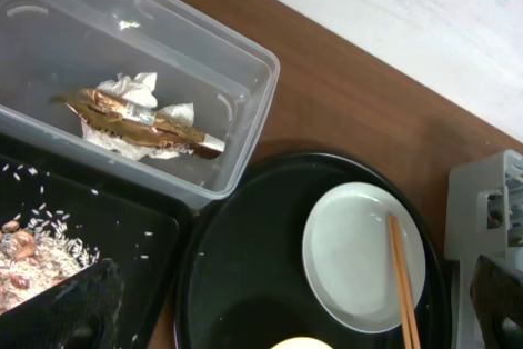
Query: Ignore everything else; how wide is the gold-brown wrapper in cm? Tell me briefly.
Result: To grasp the gold-brown wrapper, the gripper must open about 4.0 centimetres.
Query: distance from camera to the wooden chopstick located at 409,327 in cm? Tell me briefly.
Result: Along the camera's viewing axis, the wooden chopstick located at 409,327 is 44.7 centimetres out.
